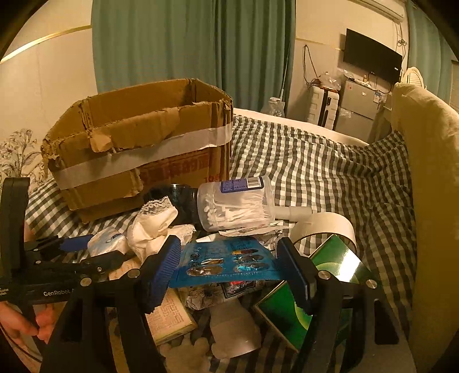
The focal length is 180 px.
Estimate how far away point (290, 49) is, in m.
1.358
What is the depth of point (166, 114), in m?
0.170
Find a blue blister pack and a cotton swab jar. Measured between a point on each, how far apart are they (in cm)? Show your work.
Blue blister pack: pixel (209, 263), depth ≈ 10.3 cm
Cotton swab jar: pixel (241, 202), depth ≈ 19.4 cm
Offset across the image ≈ 4.2 cm
Depth offset = 19.4 − 10.3 = 9.1 cm
Straight-line distance = √(offset across the image² + depth offset²) = √(4.2² + 9.1²) = 10.0 cm
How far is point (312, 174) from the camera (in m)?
0.324
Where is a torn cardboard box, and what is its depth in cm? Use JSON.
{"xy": [122, 143], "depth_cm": 16.2}
